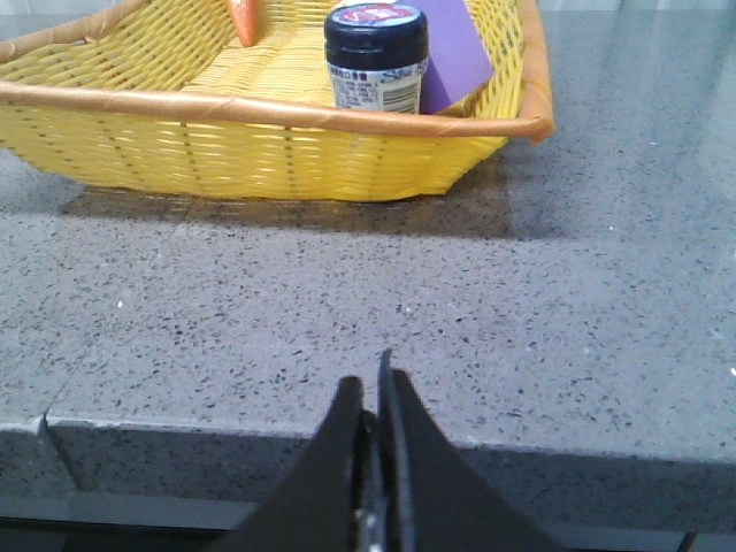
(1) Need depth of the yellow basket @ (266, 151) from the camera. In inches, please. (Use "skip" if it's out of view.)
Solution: 9.9 inches.
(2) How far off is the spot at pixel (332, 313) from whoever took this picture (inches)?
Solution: 8.8 inches.
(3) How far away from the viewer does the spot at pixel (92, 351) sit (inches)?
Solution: 8.2 inches.
